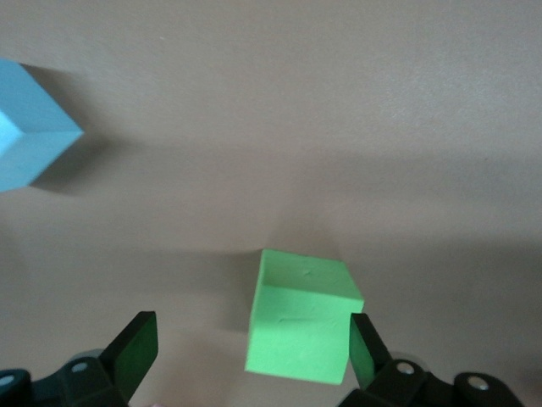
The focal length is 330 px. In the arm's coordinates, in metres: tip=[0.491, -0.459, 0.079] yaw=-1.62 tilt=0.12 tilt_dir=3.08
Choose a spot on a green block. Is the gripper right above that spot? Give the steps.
Green block: pixel (307, 296)
Where the gripper would land: (255, 306)
Gap right in the picture ≈ 0.031 m
Gap up in the picture ≈ 0.006 m
Picture right, in the arm's axes = (cos(yaw), sin(yaw)) = (cos(-1.62), sin(-1.62)) = (-0.049, -0.999)
Picture up, in the arm's axes = (-sin(yaw), cos(yaw)) = (0.999, -0.049)
Move = gap right × picture right + gap up × picture up = 0.031 × (-0.049, -0.999) + 0.006 × (0.999, -0.049) = (0.004, -0.031) m
Target = tip + move = (0.491, -0.459) + (0.004, -0.031) = (0.495, -0.490) m
Length of the move = √(0.004² + (-0.031)²) = 0.031 m
Lined up (within 0.02 m)? 0.031 ≥ 0.02, so no
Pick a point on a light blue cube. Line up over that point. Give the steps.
Light blue cube: pixel (38, 131)
Where the gripper would land: (255, 306)
Gap right in the picture ≈ -0.119 m
Gap up in the picture ≈ 0.101 m
Picture right, in the arm's axes = (cos(yaw), sin(yaw)) = (cos(-1.62), sin(-1.62)) = (-0.049, -0.999)
Picture up, in the arm's axes = (-sin(yaw), cos(yaw)) = (0.999, -0.049)
Move = gap right × picture right + gap up × picture up = -0.119 × (-0.049, -0.999) + 0.101 × (0.999, -0.049) = (0.107, 0.114) m
Target = tip + move = (0.491, -0.459) + (0.107, 0.114) = (0.598, -0.345) m
Length of the move = √(0.107² + 0.114²) = 0.156 m
Lined up before the move (within 0.02 m)? 0.156 ≥ 0.02, so no
